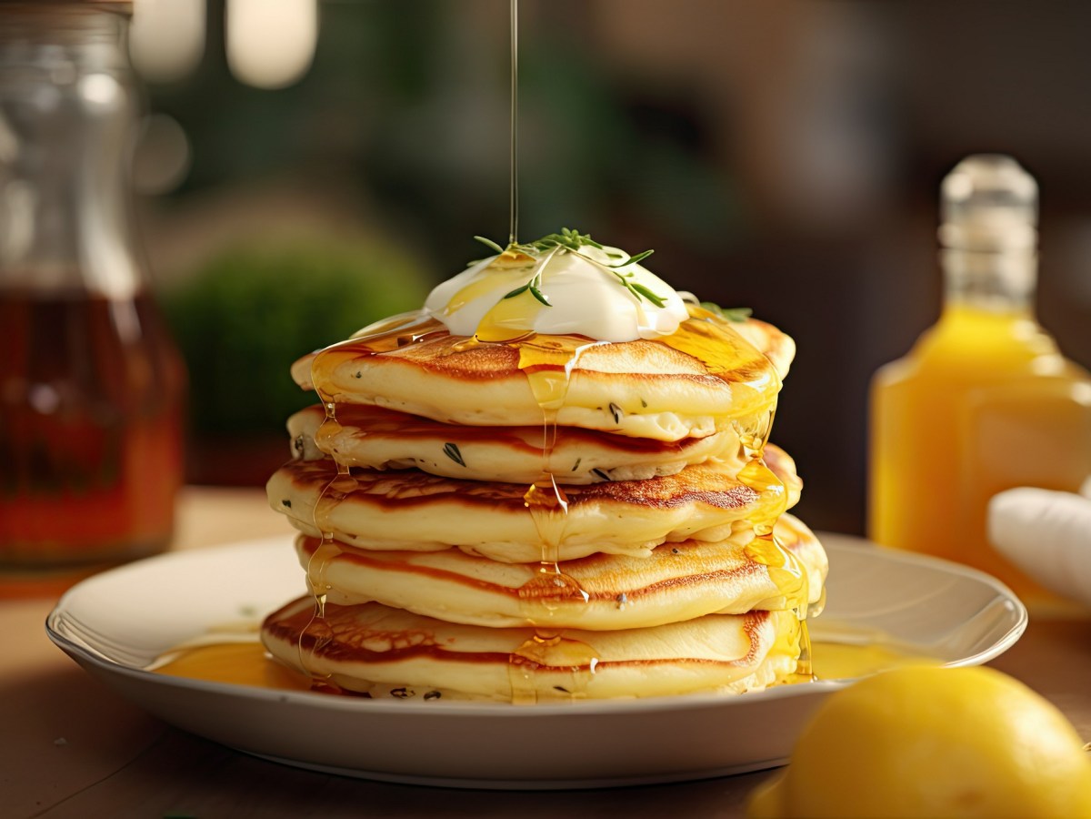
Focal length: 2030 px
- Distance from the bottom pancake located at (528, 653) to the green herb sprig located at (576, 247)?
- 0.112 m
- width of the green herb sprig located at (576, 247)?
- 0.021 m
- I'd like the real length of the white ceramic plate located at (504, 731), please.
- 0.212 m
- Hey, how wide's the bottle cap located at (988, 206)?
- 0.033 m
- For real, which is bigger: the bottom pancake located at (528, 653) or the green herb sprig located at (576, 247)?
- the bottom pancake
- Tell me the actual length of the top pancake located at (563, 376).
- 0.115 m
